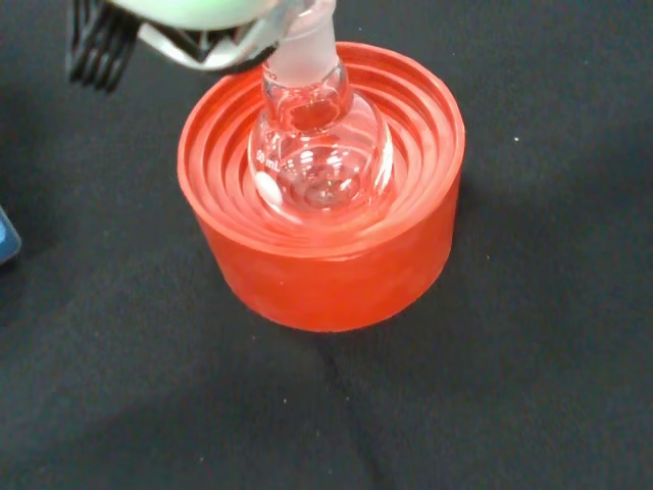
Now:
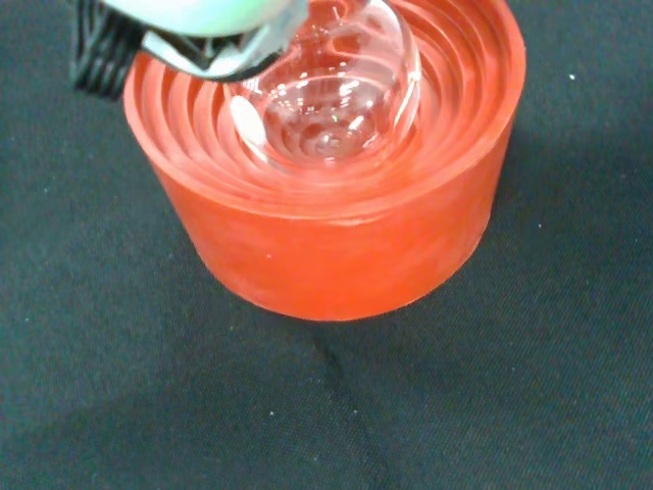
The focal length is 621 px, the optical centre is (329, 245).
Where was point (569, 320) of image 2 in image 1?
[508, 328]
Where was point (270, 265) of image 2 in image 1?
[283, 290]
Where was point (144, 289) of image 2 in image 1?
[185, 309]
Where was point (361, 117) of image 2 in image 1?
[349, 179]
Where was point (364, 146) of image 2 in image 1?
[352, 200]
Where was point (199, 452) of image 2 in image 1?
[231, 430]
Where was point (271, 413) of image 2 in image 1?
[285, 401]
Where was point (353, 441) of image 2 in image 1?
[346, 420]
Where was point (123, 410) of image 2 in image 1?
[174, 401]
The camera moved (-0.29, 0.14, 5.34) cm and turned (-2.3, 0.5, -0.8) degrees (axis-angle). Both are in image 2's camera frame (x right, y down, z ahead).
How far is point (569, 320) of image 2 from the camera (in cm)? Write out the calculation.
Match in image 1: (508, 328)
Lens distortion: small
Corrected for the turn = (508, 328) rotated by (2.3, -0.5, 0.8) degrees = (500, 305)
Shift in x = 500 - 569 = -69 px
Pixels from centre = 500 - 329 = 171 px
Depth = (focal length * move right - pixels from centre * move ahead) / shift = (621 * (-0.29) - 171 * 5.34) / (-69) = (-180.09 - 913.14) / (-69) = -1093.23 / (-69) = 15.8 cm
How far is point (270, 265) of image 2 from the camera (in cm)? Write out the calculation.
Match in image 1: (283, 290)
Lens distortion: small
Corrected for the turn = (283, 290) rotated by (2.3, -0.5, 0.8) degrees = (277, 264)
Shift in x = 277 - 270 = 7 px, too small to triangulate
Depth by eye ≈ 14.6 cm
